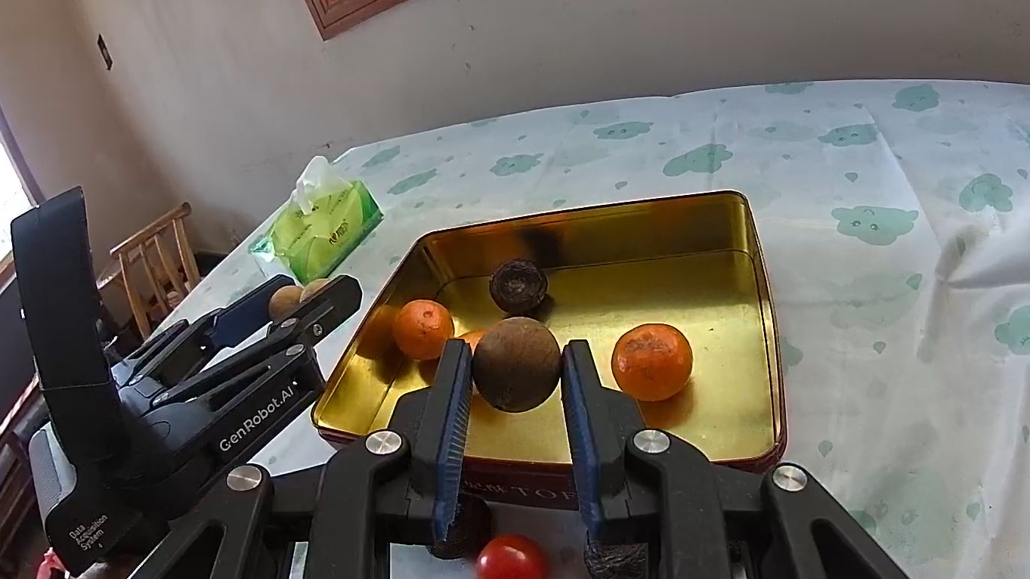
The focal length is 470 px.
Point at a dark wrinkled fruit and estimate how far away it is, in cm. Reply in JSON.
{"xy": [519, 285], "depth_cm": 30.9}
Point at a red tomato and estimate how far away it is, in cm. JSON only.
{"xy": [511, 566], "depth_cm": 15.5}
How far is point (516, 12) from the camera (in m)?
0.681
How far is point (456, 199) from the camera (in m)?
0.503
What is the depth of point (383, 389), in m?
0.291
